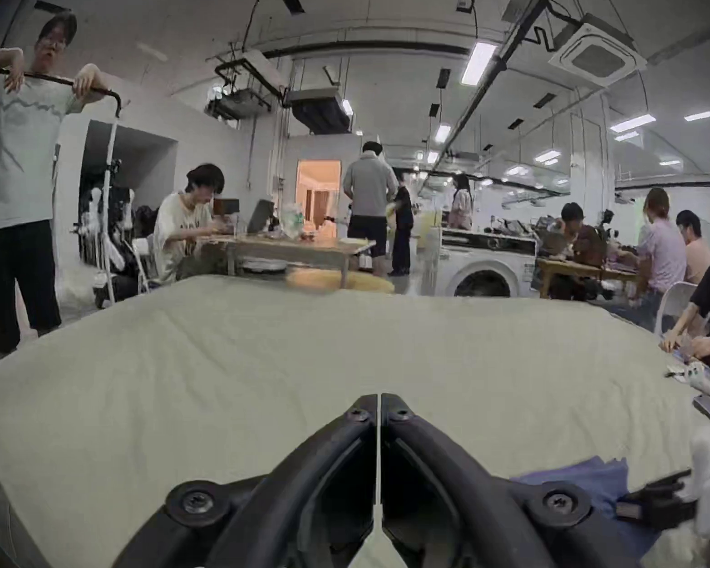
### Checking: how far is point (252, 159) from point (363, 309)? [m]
Approximately 5.98 metres.

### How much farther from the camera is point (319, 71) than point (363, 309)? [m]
Approximately 4.44 metres.

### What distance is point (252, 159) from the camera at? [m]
Approximately 5.36 metres.

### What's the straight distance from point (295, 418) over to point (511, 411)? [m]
Approximately 0.33 metres.

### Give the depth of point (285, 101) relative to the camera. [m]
Approximately 4.38 metres.

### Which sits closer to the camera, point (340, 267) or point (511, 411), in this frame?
Point (511, 411).

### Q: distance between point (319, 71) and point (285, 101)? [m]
Approximately 2.07 metres.

